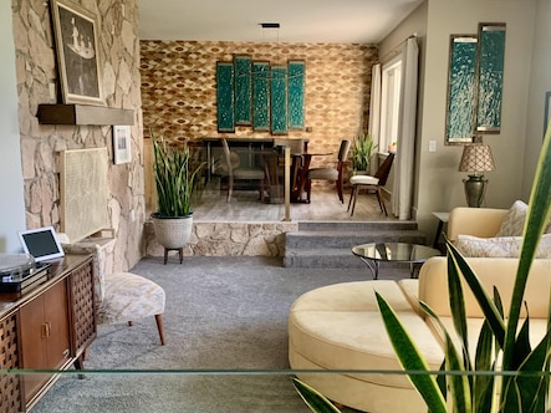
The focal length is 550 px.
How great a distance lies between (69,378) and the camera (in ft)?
7.98

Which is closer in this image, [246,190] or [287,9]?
[287,9]

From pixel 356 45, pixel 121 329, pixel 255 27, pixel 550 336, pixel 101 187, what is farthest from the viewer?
pixel 356 45

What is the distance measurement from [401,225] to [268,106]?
413 cm

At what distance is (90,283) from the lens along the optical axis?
125 inches

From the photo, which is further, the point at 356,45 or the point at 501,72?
the point at 356,45

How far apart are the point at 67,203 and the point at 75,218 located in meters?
0.18

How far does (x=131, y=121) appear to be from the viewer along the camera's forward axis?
4.89 m

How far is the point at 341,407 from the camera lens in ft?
8.54

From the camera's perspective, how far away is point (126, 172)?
546 centimetres

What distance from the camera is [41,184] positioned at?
3527mm

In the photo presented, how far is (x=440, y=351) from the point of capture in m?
2.42

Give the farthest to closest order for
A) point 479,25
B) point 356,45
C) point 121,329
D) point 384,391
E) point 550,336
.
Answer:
point 356,45
point 479,25
point 121,329
point 384,391
point 550,336

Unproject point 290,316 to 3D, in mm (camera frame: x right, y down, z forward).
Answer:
(83, 603, 3012)

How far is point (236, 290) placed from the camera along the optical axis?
4.85 m

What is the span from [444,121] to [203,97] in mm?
4821

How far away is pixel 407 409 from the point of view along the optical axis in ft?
7.78

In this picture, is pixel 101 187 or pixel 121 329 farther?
pixel 101 187

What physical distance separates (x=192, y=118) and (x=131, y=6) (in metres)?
3.84

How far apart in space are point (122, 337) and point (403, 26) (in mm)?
5371

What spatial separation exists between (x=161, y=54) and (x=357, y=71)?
10.8 feet

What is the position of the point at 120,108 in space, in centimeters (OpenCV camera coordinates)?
(-132, -83, 483)

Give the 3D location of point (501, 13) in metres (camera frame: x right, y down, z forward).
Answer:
(2.32, -1.98, 5.69)
